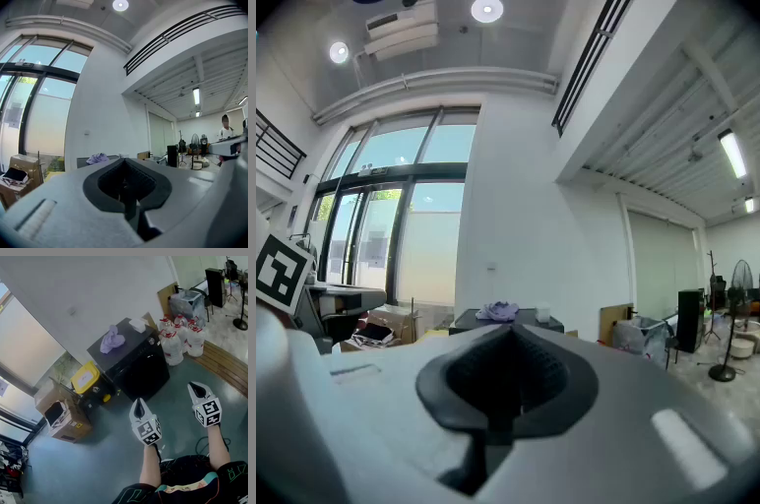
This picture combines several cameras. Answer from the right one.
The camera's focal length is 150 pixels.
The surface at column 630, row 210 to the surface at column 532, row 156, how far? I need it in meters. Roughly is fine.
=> About 1.8 m.
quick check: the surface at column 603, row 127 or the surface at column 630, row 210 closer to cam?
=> The surface at column 603, row 127.
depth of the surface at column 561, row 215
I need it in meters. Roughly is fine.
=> About 1.7 m.
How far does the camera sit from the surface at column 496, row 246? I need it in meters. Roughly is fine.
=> About 1.6 m.
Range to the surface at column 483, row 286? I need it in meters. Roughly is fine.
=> About 1.5 m.
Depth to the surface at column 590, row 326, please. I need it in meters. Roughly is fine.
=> About 1.5 m.
